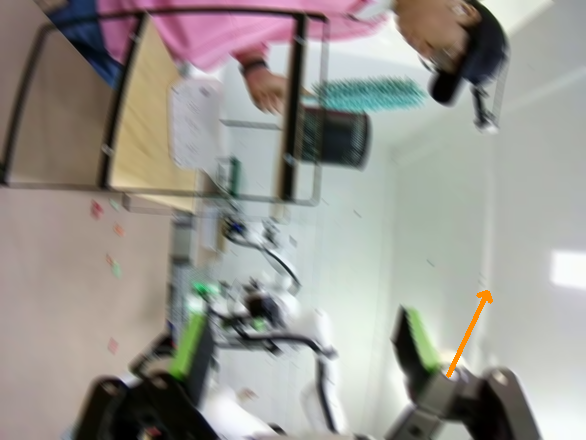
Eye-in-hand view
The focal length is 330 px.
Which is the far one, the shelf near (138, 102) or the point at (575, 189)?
the point at (575, 189)
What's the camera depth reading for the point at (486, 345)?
approx. 1.86 m
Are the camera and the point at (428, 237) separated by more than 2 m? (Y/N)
Y
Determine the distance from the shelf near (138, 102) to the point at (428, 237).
approx. 2.97 m
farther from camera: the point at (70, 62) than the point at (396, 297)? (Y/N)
N
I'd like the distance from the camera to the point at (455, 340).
approx. 2.28 m
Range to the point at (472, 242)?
approx. 2.17 m
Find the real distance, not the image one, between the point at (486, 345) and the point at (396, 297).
approx. 1.86 m
